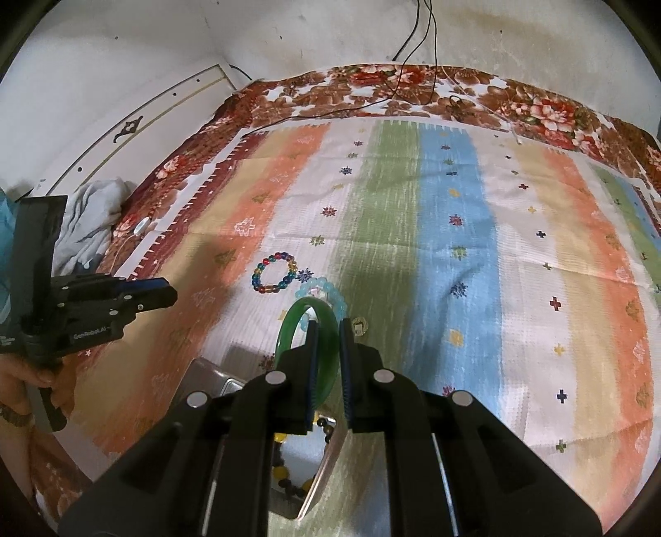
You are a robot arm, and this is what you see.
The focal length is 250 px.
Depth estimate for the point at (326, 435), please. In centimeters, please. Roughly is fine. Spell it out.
Twenty centimetres.
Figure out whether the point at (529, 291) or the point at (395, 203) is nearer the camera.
The point at (529, 291).
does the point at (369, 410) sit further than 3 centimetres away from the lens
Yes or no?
Yes.
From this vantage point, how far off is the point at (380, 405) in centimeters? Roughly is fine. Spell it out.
Seven centimetres.
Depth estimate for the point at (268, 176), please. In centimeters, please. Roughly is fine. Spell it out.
Forty-nine centimetres.
